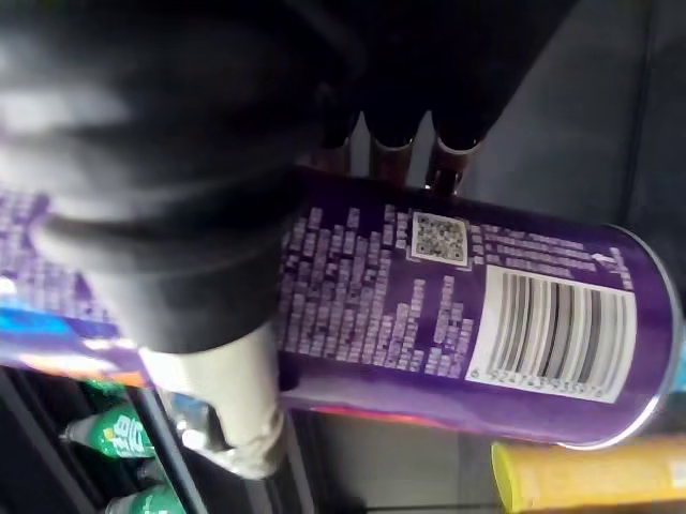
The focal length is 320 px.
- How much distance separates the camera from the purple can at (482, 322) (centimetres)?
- 8.5cm
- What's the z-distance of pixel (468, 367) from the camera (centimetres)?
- 8.6cm
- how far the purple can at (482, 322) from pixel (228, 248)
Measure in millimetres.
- 67mm
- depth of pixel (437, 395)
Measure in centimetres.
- 8.8cm
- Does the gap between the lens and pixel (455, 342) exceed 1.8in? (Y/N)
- Y
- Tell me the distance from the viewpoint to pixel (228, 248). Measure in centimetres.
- 5.1cm
